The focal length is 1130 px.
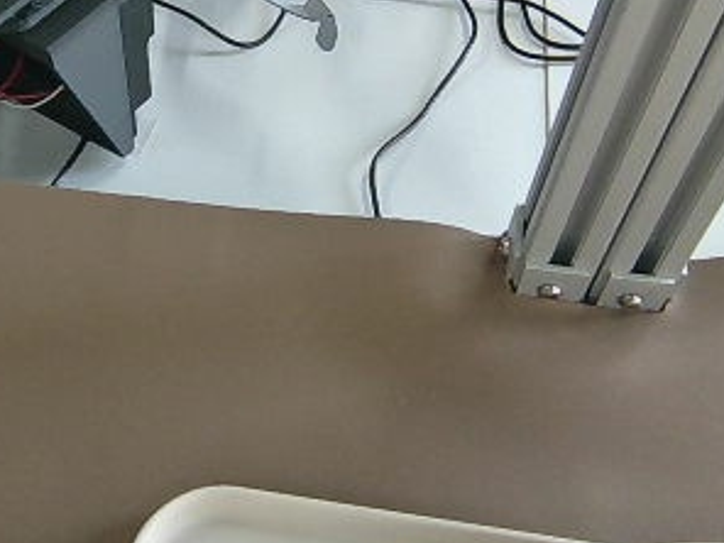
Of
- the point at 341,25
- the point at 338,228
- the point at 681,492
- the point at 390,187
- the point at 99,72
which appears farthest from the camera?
the point at 341,25

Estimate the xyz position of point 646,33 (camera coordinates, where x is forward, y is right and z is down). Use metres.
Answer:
(0.371, 0.090, -0.076)

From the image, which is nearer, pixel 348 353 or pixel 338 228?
pixel 348 353

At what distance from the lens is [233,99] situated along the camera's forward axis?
2.218 feet

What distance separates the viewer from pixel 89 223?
1.620 feet

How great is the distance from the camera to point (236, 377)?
0.462 meters

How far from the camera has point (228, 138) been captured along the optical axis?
65.9 cm

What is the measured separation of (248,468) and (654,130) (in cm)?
19.4

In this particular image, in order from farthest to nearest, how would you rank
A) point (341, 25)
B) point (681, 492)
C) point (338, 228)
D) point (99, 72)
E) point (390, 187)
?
point (341, 25) > point (390, 187) > point (99, 72) > point (338, 228) > point (681, 492)

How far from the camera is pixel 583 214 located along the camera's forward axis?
0.451 m

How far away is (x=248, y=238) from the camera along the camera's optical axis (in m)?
0.497

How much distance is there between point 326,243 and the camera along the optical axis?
19.62 inches

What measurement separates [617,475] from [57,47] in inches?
12.34

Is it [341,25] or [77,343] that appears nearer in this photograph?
[77,343]

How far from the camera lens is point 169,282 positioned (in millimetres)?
483

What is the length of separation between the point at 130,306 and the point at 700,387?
233 millimetres

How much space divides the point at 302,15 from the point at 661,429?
1.055 feet

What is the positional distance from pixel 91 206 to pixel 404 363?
15.6 centimetres

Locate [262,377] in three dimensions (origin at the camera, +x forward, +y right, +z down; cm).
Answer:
(46.3, -4.0, 4.3)

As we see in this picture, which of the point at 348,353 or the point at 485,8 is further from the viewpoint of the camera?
the point at 485,8

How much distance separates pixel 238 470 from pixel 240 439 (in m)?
0.013

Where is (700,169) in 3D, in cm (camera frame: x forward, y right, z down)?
(42.6, 12.1, -3.7)

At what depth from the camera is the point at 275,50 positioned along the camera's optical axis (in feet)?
2.296
